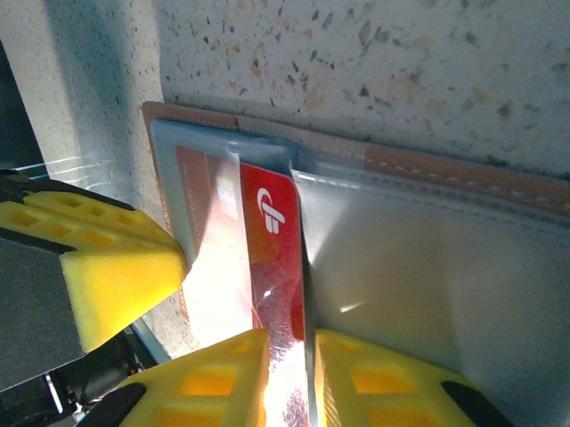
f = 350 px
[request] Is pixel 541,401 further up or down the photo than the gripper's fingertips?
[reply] Pixel 541,401 is further down in the photo.
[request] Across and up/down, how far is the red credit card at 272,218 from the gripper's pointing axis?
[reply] You'd move 0.2 inches left and 1.3 inches up.
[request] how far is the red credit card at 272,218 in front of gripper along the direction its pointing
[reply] Estimated 0.3 inches.
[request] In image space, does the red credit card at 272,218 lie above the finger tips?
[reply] Yes.
